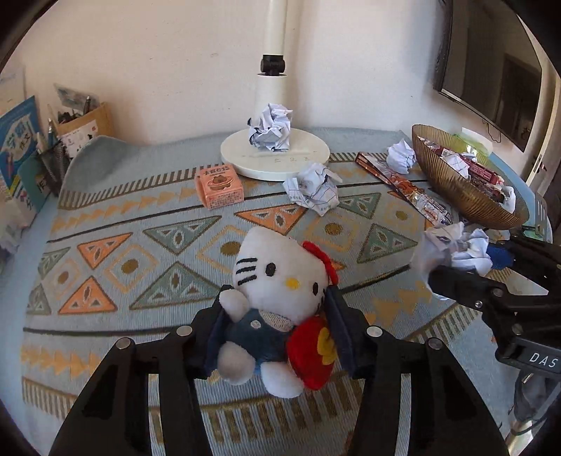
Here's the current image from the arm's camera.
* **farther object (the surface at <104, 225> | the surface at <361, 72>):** surface at <361, 72>
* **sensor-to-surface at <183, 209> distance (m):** 0.217
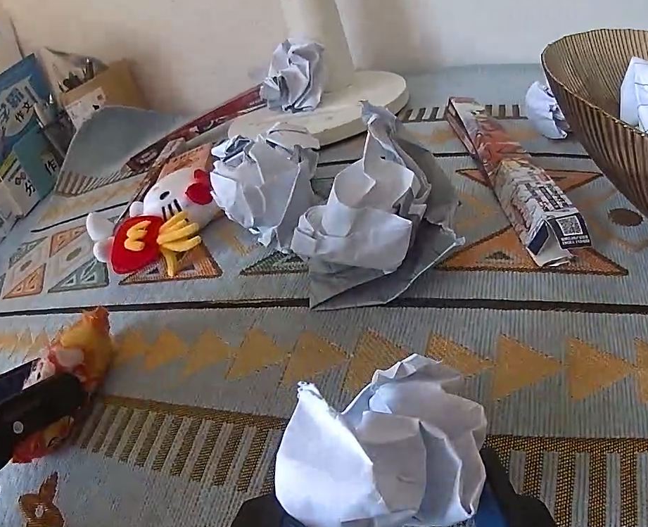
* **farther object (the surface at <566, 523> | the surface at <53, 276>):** surface at <53, 276>
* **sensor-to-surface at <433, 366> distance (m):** 0.108
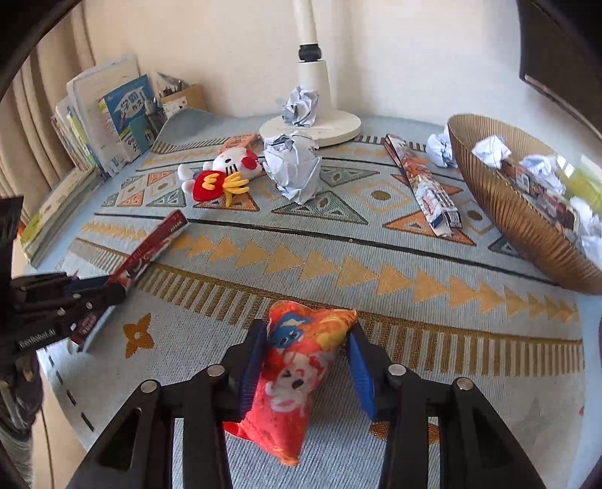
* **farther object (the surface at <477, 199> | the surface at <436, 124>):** surface at <436, 124>
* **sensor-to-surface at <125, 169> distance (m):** 0.411
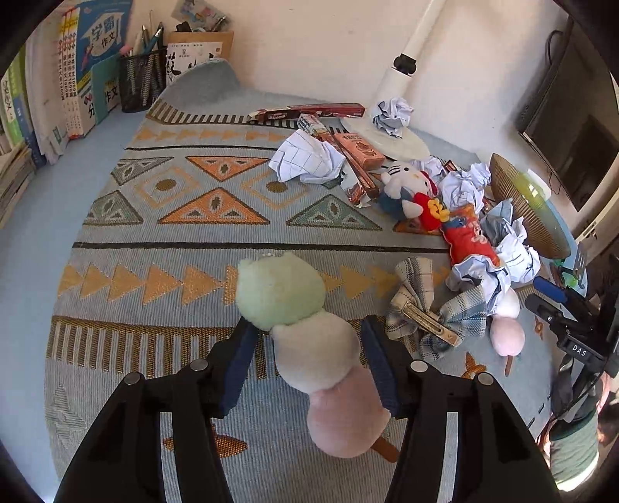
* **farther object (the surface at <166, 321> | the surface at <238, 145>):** surface at <238, 145>
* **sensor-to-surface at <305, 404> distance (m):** 0.114
